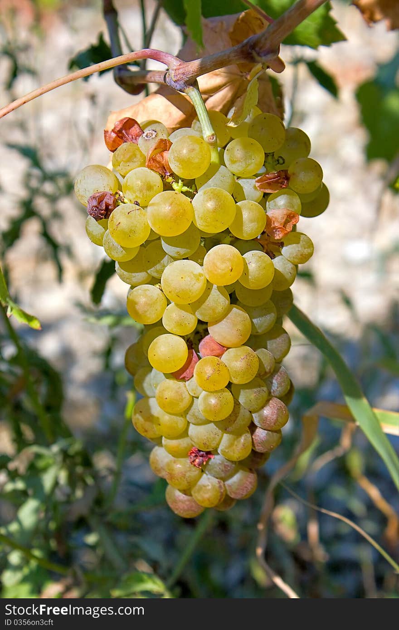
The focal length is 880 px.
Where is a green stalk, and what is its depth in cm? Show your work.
Pixel: (203, 121)
Edge pixels: (192, 85), (219, 163)
Span in the image = √((219 - 192)² + (163 - 85)²) = 83 px
Physical span ≈ 3.1 cm
Depth = focal length × physical span / span in the image = 880 × 3.1 / 83 = 32.9 cm
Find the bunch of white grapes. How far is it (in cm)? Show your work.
Pixel: (207, 293)
Edge pixels: (211, 113), (211, 507)
Span in the image = 507 - 113 = 394 px
Physical span ≈ 16.1 cm
Depth = focal length × physical span / span in the image = 880 × 16.1 / 394 = 36.0 cm
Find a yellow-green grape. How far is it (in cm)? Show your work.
Pixel: (213, 210)
Edge pixels: (203, 230), (222, 190)
Span in the image = √((222 - 203)² + (230 - 190)²) = 44 px
Physical span ≈ 1.7 cm
Depth = focal length × physical span / span in the image = 880 × 1.7 / 44 = 34.0 cm
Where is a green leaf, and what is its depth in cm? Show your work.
Pixel: (138, 584)
Edge pixels: (111, 590), (163, 583)
Span in the image = √((163 - 111)² + (590 - 583)²) = 52 px
Physical span ≈ 3.0 cm
Depth = focal length × physical span / span in the image = 880 × 3.0 / 52 = 50.8 cm
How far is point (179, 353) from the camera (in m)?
0.357
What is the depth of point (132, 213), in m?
0.337
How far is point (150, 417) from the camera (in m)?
0.384
